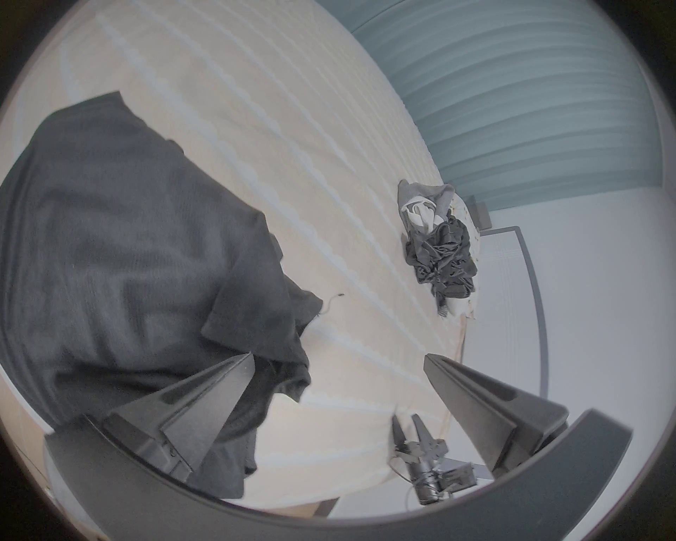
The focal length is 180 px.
Camera distance of point (235, 171)? Use a full sentence.
Answer:
Relative to the camera, point (235, 171) sits at a depth of 14.0 centimetres.
Point (245, 171) and point (321, 242): which one is nearer to the camera? Use a full sentence.
Answer:
Comparing how far point (245, 171) and point (321, 242) are from the camera, the nearer is point (245, 171).
Can you tell if point (231, 395) is more than 5 centimetres away from the camera? (yes/no)
Answer:
yes
Tell me the distance from the camera to point (481, 138). Tell me briefly.
Answer:
The z-distance from the camera to point (481, 138) is 88.4 centimetres.
Of point (308, 127) and point (453, 145), which sits deeper in the scene? Use a full sentence.
Answer:
Seen from the camera, of point (308, 127) and point (453, 145) the further one is point (453, 145).
Point (235, 171) and point (481, 138): distance? Tell me briefly.
Answer:
Going straight from point (235, 171) to point (481, 138) covers 158.0 centimetres.
